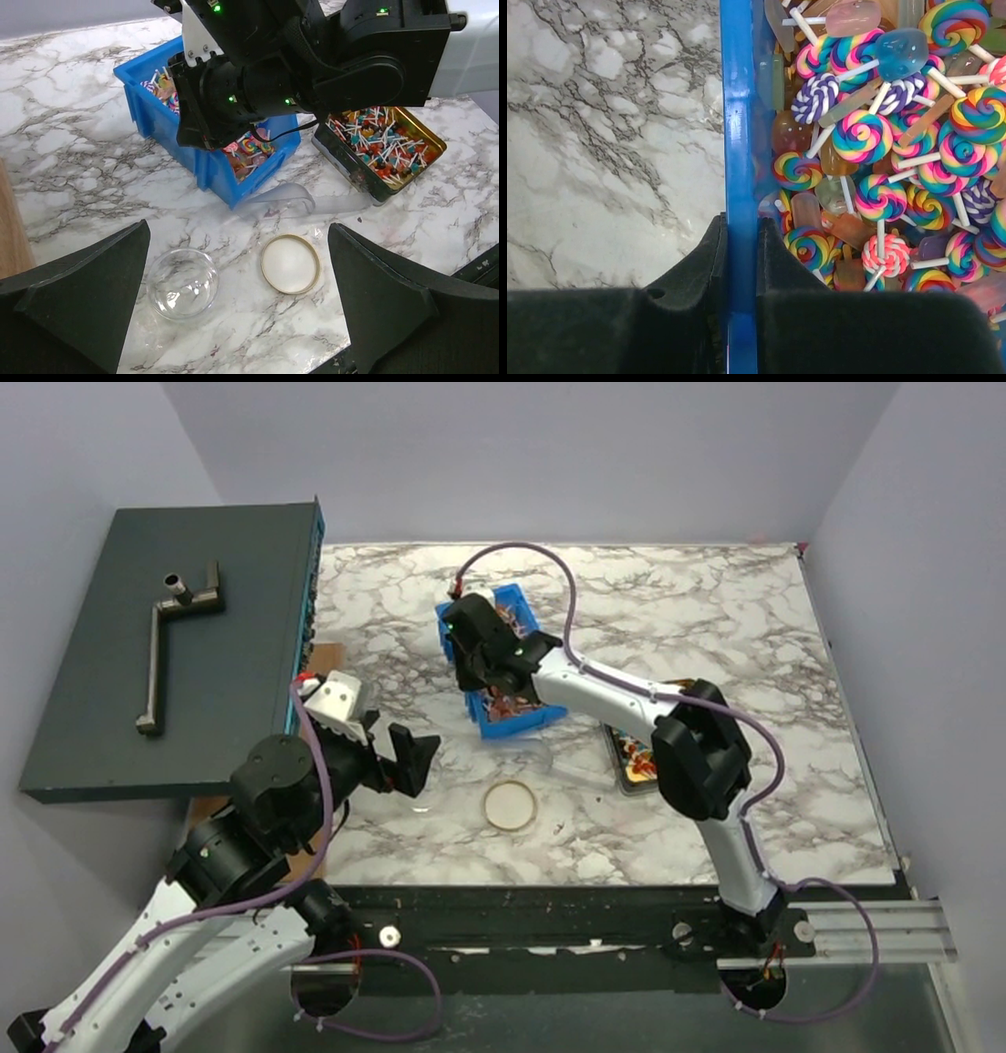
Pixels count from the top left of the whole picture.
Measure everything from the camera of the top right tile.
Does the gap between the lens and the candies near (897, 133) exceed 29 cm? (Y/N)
N
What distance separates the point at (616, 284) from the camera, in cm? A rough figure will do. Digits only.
26
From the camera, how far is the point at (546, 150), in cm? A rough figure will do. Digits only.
26
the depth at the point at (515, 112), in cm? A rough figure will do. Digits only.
26
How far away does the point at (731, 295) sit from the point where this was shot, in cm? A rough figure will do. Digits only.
12
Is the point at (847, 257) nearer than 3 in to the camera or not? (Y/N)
N
